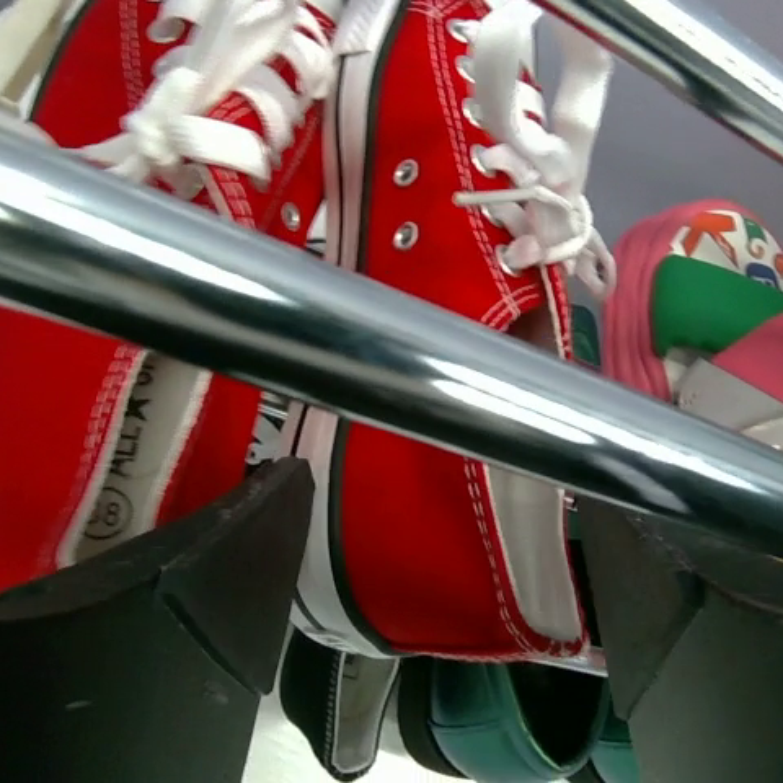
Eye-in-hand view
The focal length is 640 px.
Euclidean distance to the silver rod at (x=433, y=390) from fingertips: 4 inches
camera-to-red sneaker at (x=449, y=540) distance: 6 inches
